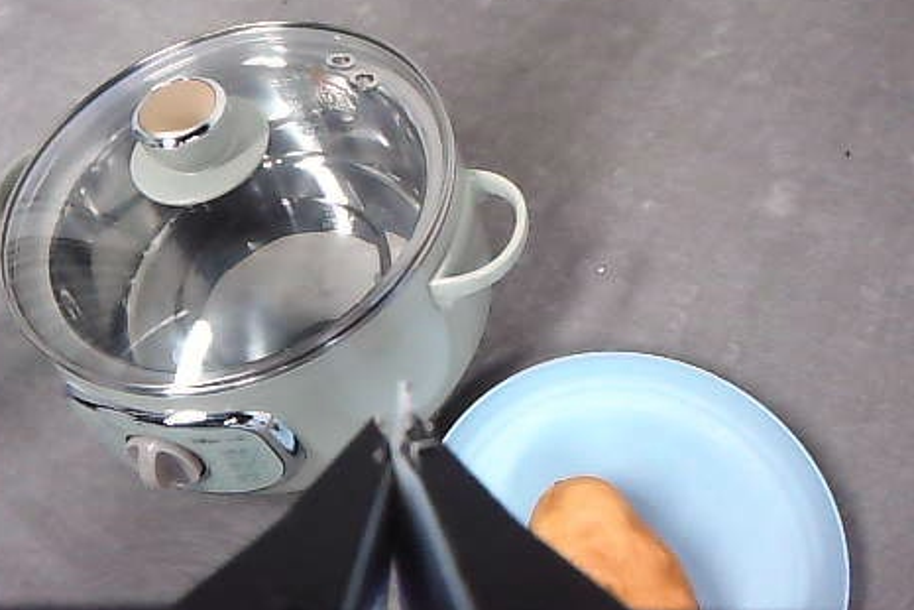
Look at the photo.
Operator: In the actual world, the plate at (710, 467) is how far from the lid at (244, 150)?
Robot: 28.3 centimeters
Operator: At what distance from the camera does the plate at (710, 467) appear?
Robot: 45.0 centimeters
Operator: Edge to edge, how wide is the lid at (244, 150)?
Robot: 23.9 centimeters
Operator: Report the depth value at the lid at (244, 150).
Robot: 43.5 centimeters
